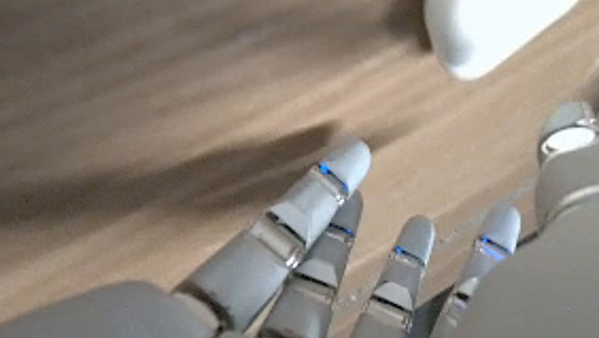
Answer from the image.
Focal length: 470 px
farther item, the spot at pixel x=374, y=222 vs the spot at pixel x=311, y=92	the spot at pixel x=374, y=222
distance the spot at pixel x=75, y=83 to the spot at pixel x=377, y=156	12.7 cm
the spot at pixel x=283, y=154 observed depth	18.4 cm
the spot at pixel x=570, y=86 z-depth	27.4 cm
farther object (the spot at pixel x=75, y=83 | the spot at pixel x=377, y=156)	the spot at pixel x=377, y=156
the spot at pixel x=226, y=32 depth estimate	13.3 cm
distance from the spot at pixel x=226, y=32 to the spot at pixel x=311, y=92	4.0 cm
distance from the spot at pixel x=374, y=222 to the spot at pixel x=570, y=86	14.3 cm
